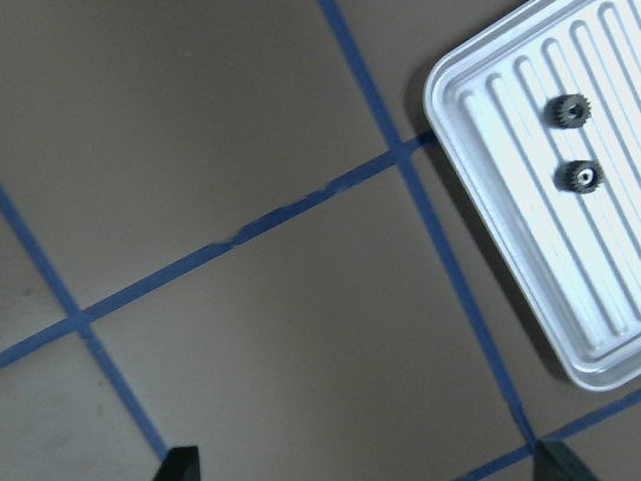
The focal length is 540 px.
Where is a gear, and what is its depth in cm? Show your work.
Pixel: (570, 110)
Edge pixels: (570, 94), (570, 127)
Apparent span = 127 - 94 = 33 px
Physical span: about 2.0 cm
Depth = focal length * physical span / apparent span = 540 * 2.0 / 33 = 32.7 cm
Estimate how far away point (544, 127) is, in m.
0.355
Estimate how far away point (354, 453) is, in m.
0.400
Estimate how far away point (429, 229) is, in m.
0.367
